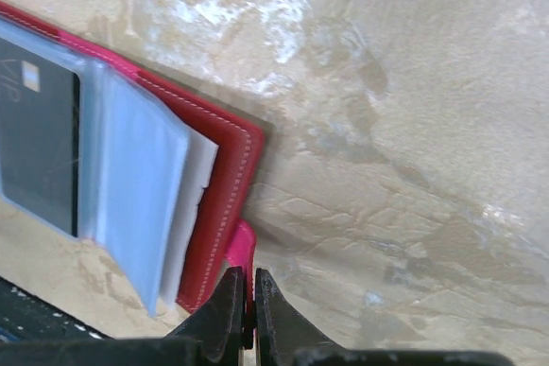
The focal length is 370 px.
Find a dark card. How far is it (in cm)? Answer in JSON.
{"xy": [35, 92], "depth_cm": 15.7}
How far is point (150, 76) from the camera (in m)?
0.146
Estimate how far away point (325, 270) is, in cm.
16.4
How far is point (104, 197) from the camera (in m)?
0.174
